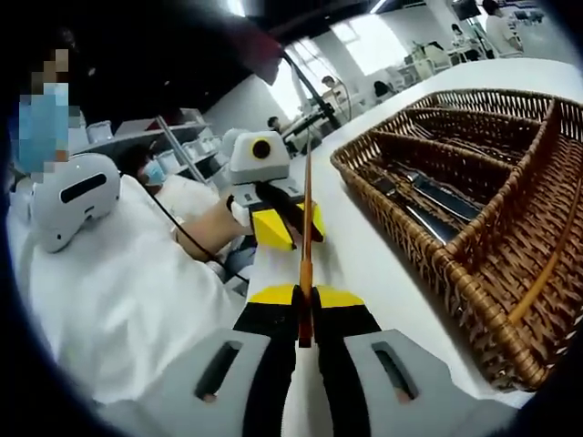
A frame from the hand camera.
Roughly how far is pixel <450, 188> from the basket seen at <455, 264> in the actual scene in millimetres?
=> 118 mm
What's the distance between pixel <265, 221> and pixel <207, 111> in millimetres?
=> 4722 mm
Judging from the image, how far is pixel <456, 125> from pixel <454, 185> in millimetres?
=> 109 mm
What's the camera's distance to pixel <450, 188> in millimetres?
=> 142 mm
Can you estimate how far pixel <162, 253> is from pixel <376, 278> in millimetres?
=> 261 mm
